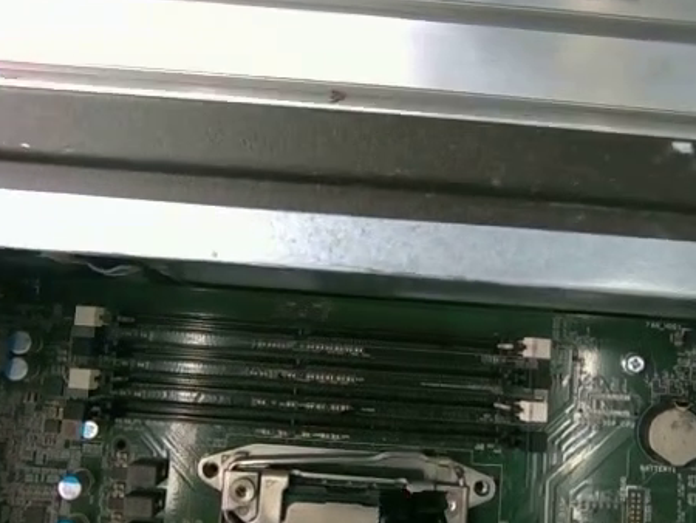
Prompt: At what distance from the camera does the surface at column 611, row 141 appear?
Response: 6.9 centimetres

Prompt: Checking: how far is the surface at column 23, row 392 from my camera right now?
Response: 21.5 centimetres

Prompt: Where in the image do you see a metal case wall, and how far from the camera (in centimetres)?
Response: column 376, row 167, 7.0 centimetres

